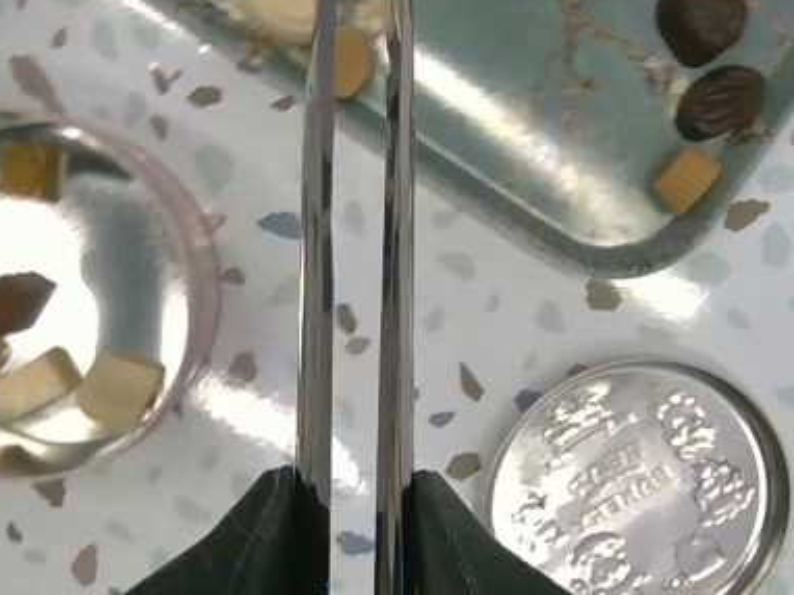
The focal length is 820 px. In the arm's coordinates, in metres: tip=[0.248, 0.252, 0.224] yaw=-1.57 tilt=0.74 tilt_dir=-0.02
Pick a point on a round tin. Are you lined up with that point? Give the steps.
Round tin: pixel (15, 286)
Spot straight below the gripper: (351, 365)
Offset right in the image ≈ -0.138 m
Offset up in the image ≈ 0.035 m
Image right, in the arm's axes = (cos(yaw), sin(yaw)) = (cos(-1.57), sin(-1.57)) = (0.001, -1.000)
Image up, in the arm's axes = (-sin(yaw), cos(yaw)) = (1.000, 0.001)
Move = offset right × image right + offset up × image up = -0.138 × (0.001, -1.000) + 0.035 × (1.000, 0.001) = (0.035, 0.138) m
New position = tip + move = (0.248, 0.252) + (0.035, 0.138) = (0.283, 0.390) m
Length of the move = √(0.035² + 0.138²) = 0.142 m
Lined up (within 0.02 m)? 0.142 ≥ 0.02, so no
